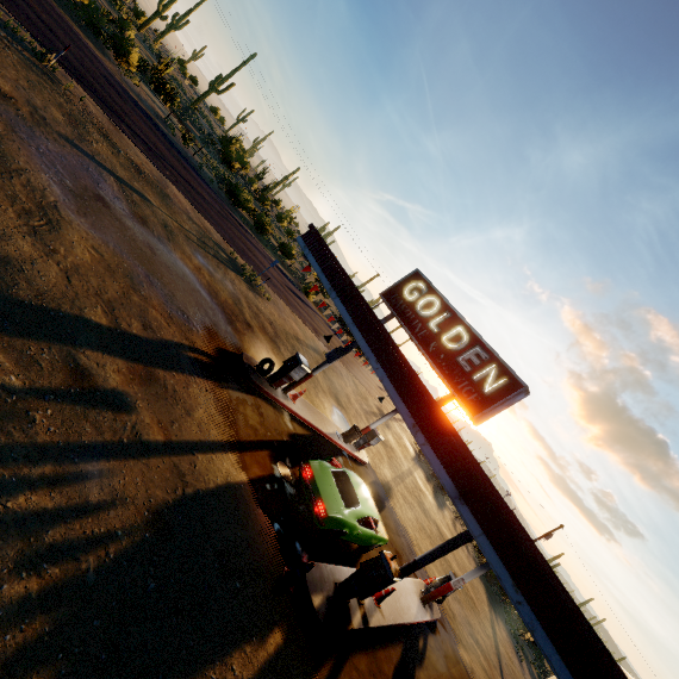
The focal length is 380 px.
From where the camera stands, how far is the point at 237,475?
890cm

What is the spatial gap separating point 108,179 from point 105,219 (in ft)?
9.21

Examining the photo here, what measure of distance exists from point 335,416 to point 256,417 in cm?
991

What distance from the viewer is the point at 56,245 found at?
783 cm

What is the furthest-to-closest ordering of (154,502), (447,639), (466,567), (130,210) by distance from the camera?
(466,567) > (447,639) > (130,210) > (154,502)

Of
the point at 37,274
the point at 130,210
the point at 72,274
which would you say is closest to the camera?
the point at 37,274

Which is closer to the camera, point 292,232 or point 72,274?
point 72,274

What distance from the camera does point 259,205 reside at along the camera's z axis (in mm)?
50178

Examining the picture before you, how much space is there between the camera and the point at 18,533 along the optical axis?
419cm

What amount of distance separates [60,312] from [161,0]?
56638mm

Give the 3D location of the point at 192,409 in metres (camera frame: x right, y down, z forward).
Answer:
(-3.48, 1.64, 8.81)

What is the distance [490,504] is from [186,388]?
6.95 m

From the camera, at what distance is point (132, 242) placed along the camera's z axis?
36.7 ft

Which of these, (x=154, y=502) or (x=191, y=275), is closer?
(x=154, y=502)

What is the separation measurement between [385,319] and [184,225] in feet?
33.0

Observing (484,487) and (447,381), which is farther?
(447,381)

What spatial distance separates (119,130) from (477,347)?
55.5 ft

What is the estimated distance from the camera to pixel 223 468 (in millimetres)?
8520

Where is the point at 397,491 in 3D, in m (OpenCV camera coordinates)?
(3.58, 9.55, 24.14)

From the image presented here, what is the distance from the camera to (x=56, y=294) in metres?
6.95

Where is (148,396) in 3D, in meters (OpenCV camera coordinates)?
(-3.95, 1.17, 7.68)

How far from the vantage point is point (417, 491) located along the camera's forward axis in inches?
1170

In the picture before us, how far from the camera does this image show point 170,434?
7603 millimetres
